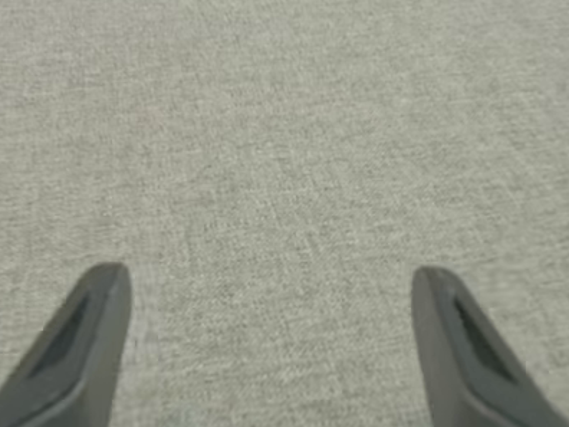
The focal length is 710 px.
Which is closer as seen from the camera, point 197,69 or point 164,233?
point 164,233

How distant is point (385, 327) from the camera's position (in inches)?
5.52

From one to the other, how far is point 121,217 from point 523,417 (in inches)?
4.25

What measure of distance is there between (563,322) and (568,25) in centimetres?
13.6

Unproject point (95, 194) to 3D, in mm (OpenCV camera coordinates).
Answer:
(-46, -5, 168)

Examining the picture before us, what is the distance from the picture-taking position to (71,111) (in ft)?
0.639

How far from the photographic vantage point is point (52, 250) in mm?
153

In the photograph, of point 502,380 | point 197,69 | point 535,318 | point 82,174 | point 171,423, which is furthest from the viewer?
point 197,69

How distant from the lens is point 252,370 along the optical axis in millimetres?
132

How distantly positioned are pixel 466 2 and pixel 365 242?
13.6cm

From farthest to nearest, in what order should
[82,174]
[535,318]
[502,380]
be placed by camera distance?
[82,174] → [535,318] → [502,380]

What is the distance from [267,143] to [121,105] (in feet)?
0.149

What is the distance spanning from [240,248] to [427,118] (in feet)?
0.232

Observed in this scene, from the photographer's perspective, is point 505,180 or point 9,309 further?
point 505,180

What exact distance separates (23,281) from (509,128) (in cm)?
13.0

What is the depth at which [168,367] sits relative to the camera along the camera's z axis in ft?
0.431

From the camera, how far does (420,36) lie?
9.15 inches

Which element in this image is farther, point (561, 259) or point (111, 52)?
point (111, 52)

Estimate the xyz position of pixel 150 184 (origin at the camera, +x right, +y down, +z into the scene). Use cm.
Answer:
(-3.3, -0.7, 17.1)

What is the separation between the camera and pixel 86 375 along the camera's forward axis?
81 millimetres

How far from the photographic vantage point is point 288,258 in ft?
0.504

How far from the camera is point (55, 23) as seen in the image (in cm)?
24.1

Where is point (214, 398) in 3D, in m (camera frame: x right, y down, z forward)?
(-0.013, 0.034, 0.127)
